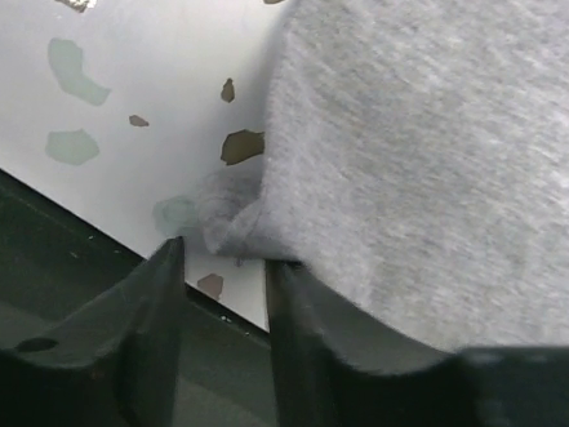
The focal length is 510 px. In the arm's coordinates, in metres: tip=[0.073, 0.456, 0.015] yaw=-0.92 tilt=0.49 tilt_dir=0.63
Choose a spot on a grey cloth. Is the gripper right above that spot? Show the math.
Grey cloth: pixel (445, 182)
Where the gripper would land: (223, 252)
Gap right in the image ≈ 0.061 m
Gap up in the image ≈ 0.024 m
Image right, in the arm's axes = (cos(yaw), sin(yaw)) = (cos(-0.92), sin(-0.92)) = (0.606, -0.796)
Image up, in the arm's axes = (-sin(yaw), cos(yaw)) = (0.796, 0.606)
Move = gap right × image right + gap up × image up = 0.061 × (0.606, -0.796) + 0.024 × (0.796, 0.606) = (0.056, -0.034) m
New position = tip + move = (0.073, 0.456) + (0.056, -0.034) = (0.129, 0.422) m
Length of the move = √(0.056² + (-0.034)²) = 0.066 m
Lined up (within 0.02 m)? 0.066 ≥ 0.02, so no
